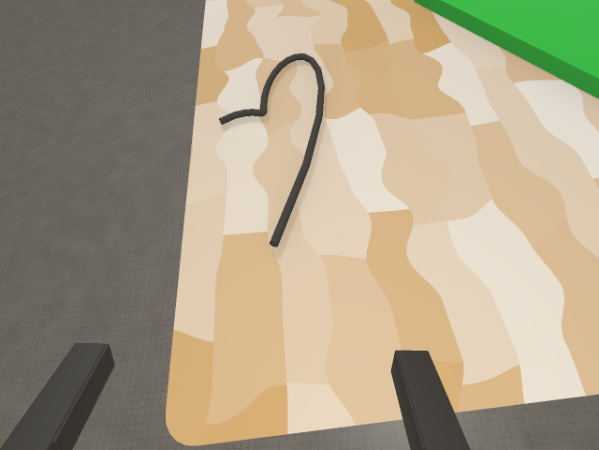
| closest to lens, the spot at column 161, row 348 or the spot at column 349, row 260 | the spot at column 349, row 260 |
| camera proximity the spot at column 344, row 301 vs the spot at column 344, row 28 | the spot at column 344, row 301 |
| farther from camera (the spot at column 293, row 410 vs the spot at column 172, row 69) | the spot at column 172, row 69 |
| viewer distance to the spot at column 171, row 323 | 1003 mm |
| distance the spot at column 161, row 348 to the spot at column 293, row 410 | 858 mm |
